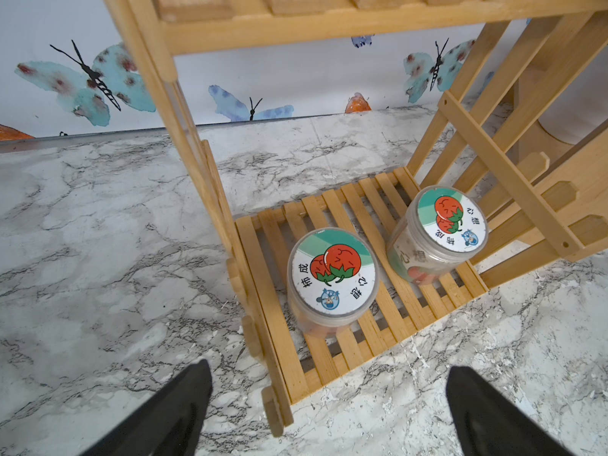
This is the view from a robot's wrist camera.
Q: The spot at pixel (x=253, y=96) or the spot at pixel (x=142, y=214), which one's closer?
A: the spot at pixel (x=142, y=214)
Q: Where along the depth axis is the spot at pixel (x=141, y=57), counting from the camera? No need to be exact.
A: approximately 8 cm
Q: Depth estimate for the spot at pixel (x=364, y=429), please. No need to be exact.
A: approximately 26 cm
